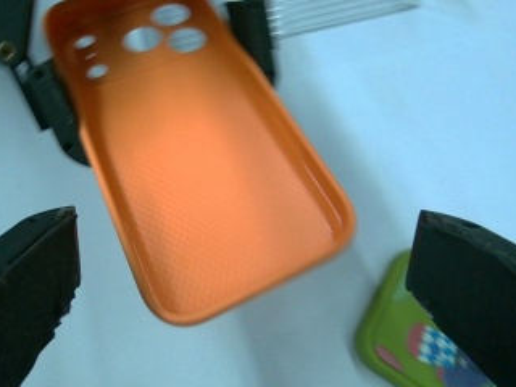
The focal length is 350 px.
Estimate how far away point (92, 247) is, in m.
0.222
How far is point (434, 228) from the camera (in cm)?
7.9
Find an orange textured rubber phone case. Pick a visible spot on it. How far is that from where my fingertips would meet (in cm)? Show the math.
Where the fingertips would meet: pixel (235, 214), depth ≈ 11.2 cm
Orange textured rubber phone case: pixel (229, 208), depth ≈ 13.3 cm
Ahead = object depth − fingertip depth = 13.3 − 11.2 = 2.1 cm
Right of the fingertips ≈ -0.1 cm
Down from the fingertips ≈ -0.1 cm
Total distance = √(ahead² + right² + down²) = √(2.1² + (-0.1)² + (-0.1)²) = 2.1 cm
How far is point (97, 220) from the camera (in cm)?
23.0
